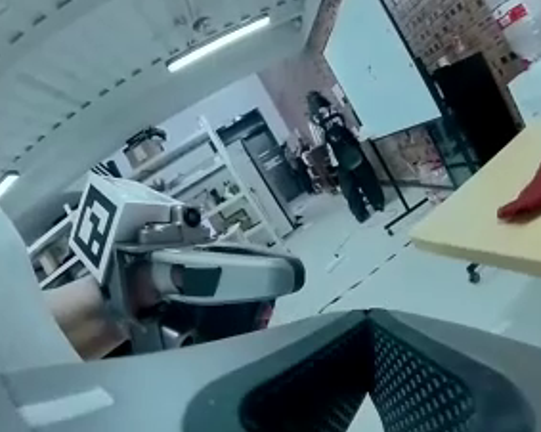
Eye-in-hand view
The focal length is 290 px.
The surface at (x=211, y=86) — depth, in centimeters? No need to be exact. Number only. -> 379
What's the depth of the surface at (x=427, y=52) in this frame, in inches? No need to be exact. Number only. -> 66
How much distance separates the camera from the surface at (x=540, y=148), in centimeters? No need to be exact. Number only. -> 45
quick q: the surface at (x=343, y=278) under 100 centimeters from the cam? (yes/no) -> No.
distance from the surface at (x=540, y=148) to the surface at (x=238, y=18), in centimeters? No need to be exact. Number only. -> 373
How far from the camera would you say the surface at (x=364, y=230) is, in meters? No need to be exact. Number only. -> 2.89
